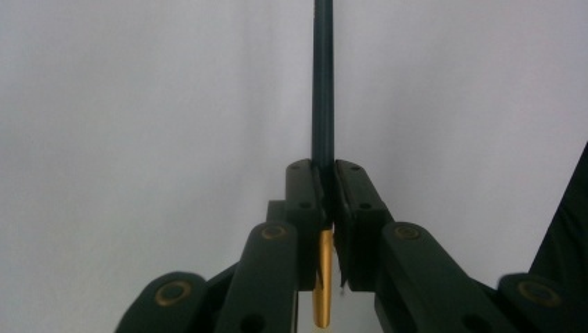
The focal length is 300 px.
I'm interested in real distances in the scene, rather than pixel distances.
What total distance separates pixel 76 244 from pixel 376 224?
0.129m

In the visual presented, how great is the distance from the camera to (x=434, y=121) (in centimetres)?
14.5

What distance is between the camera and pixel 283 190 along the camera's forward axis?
0.453 feet

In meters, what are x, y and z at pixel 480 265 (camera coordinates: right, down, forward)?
(0.092, 0.049, 0.148)

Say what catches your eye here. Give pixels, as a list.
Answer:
- pen (322,83)

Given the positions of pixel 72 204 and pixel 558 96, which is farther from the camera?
pixel 558 96

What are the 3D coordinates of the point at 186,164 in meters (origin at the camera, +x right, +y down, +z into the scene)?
(-0.048, -0.001, 0.134)

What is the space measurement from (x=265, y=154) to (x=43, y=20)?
11.0 centimetres

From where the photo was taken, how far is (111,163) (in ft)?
0.428

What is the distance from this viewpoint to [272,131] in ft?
0.451

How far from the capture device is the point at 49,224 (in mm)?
128

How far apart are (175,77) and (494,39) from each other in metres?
0.154

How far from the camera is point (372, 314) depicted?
0.140 meters

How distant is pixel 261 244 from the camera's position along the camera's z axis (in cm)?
6.6

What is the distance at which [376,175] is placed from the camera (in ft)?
0.468

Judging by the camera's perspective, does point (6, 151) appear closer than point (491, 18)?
Yes

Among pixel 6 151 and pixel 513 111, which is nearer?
pixel 6 151

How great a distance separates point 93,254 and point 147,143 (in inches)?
2.11
